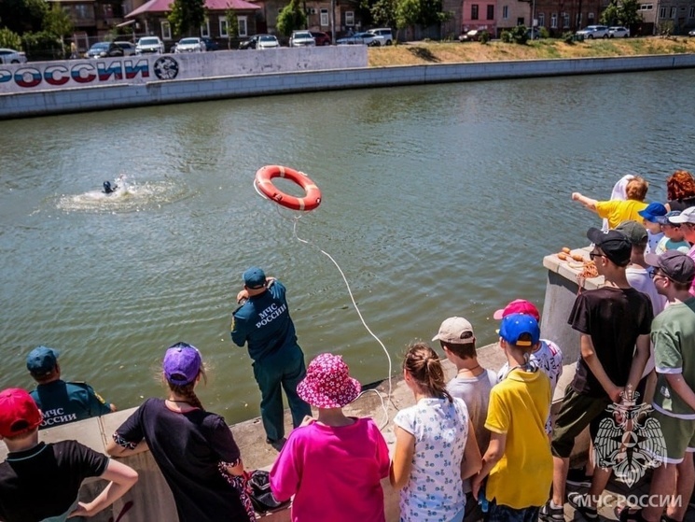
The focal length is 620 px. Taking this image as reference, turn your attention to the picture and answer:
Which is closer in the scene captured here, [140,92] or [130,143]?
[130,143]

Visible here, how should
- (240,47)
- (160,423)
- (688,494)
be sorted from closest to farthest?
(160,423)
(688,494)
(240,47)

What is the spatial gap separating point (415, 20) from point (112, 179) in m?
41.0

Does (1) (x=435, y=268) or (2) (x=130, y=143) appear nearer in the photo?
(1) (x=435, y=268)

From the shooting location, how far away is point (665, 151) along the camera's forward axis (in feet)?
66.0

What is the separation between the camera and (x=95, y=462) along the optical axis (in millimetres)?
2954

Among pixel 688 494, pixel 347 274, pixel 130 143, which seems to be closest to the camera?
pixel 688 494

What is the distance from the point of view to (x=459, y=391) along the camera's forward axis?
3425mm

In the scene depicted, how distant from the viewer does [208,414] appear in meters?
3.10

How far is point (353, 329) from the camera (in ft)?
29.7

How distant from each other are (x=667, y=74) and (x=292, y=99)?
26.8 metres

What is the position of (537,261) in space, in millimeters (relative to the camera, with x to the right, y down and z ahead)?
(3507, 17, 11442)

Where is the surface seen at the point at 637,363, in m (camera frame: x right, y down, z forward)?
(1.78, 0.63, 3.81)

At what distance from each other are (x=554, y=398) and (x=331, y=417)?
7.13ft

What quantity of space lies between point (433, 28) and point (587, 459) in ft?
198

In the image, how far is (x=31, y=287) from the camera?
11.0 metres

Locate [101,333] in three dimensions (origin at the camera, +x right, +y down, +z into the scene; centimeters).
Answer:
(-366, 108, 923)

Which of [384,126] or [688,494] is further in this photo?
[384,126]

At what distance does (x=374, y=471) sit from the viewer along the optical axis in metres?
3.05

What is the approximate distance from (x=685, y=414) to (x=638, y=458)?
554 mm

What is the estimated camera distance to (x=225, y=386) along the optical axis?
7771mm

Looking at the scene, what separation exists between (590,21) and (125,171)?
2384 inches

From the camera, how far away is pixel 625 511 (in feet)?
13.6
